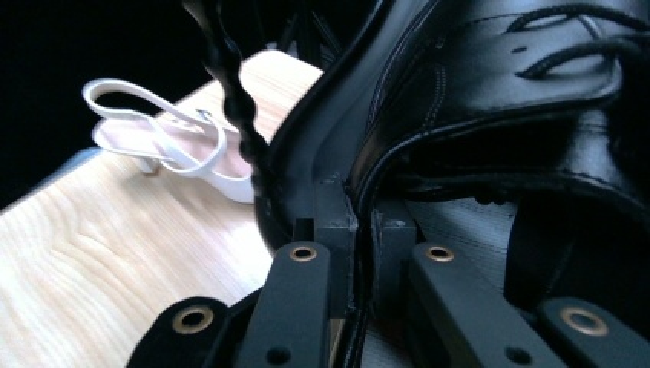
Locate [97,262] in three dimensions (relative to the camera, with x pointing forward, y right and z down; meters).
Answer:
(0.314, -0.215, 0.075)

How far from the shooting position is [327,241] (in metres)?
0.080

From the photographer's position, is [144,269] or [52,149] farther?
[52,149]

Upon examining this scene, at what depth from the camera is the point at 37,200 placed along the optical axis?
365mm

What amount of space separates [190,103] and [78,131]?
2.076 ft

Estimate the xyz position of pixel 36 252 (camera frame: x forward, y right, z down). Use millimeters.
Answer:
(325, -283, 67)

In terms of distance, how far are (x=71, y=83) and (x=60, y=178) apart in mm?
592

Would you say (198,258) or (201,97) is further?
(201,97)

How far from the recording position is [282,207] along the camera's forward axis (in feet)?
0.687

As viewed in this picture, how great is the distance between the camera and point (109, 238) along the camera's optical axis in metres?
0.329

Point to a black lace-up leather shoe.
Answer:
(491, 108)

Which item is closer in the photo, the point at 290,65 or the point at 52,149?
the point at 290,65

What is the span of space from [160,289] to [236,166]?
0.437ft

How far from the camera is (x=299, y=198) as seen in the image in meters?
0.214

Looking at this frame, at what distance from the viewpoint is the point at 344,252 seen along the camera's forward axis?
8.1cm

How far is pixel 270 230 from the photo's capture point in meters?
0.201

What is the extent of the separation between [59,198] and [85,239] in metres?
0.076

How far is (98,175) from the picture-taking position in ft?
1.252
